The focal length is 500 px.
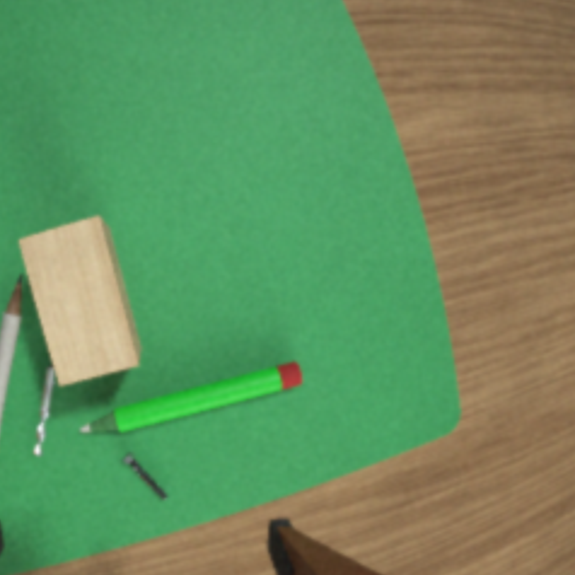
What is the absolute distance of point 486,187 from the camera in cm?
35.2

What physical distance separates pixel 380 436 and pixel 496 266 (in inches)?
5.99

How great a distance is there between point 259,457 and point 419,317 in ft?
0.47

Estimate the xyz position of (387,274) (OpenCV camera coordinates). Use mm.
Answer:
(67, -10, 329)

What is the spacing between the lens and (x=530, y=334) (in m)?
0.37

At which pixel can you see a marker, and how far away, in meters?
[199,399], 0.283 meters

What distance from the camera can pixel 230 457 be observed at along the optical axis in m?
0.30

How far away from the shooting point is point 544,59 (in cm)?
37.0

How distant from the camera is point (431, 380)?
34.2cm

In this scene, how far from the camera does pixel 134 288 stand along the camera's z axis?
28.6 centimetres

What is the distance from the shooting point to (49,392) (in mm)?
268

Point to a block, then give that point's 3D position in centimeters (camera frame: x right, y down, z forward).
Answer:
[80,300], at (-9.8, 0.4, 22.3)

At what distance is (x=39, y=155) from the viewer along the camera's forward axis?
0.27 metres

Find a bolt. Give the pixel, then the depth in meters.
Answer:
(148, 479), 0.285 meters

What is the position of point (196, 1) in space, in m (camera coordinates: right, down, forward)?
(-0.046, -0.192, 0.292)

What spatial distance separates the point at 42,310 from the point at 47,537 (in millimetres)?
172
